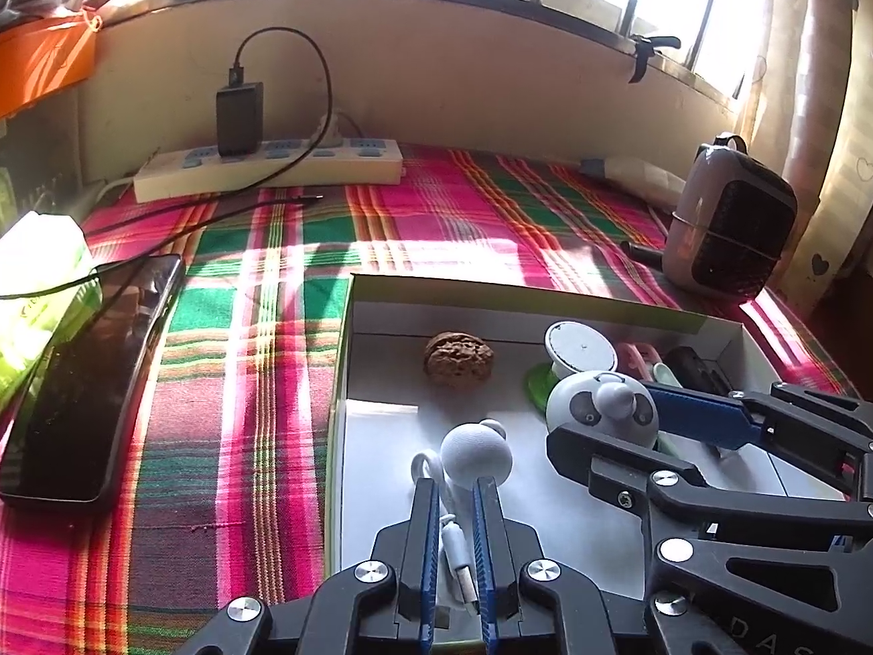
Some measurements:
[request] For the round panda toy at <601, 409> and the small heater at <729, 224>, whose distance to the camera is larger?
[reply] the small heater
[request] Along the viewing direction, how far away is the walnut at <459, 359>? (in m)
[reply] ~0.166 meters
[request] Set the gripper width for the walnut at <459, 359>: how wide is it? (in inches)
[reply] ~1.2 inches
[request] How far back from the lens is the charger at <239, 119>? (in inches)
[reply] ~10.6 inches
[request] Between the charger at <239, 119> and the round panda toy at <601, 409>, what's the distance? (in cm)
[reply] ~36.1 centimeters
